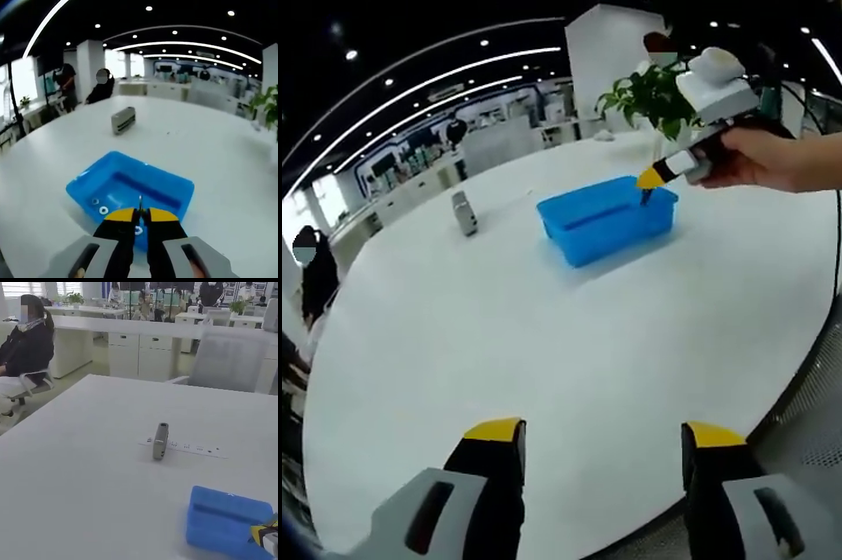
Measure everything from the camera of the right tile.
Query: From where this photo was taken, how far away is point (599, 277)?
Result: about 28.2 cm
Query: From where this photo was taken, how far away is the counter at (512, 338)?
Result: about 24.7 cm
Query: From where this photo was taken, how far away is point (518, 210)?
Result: about 49.7 cm
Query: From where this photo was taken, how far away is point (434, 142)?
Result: about 394.7 cm
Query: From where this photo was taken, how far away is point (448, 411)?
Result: about 19.8 cm
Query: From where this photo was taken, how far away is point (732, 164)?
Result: about 20.0 cm
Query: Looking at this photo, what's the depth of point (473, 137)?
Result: about 133.1 cm
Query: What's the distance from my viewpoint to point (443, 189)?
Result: about 229.4 cm
